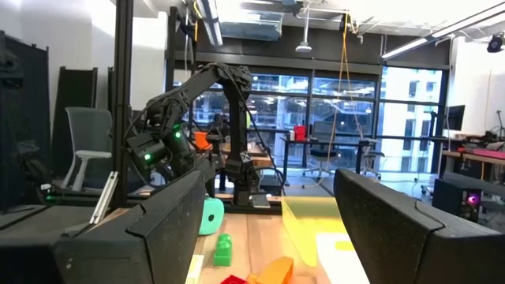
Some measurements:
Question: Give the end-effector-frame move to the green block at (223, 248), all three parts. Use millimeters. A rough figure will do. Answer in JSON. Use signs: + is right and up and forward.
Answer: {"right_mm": -63, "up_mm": -311, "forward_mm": 294}

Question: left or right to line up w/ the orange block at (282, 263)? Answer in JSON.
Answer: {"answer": "right"}

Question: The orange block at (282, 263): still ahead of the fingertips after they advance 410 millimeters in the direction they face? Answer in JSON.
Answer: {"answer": false}

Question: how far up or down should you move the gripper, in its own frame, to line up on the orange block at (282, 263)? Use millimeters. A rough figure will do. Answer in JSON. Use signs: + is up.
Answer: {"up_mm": -309}

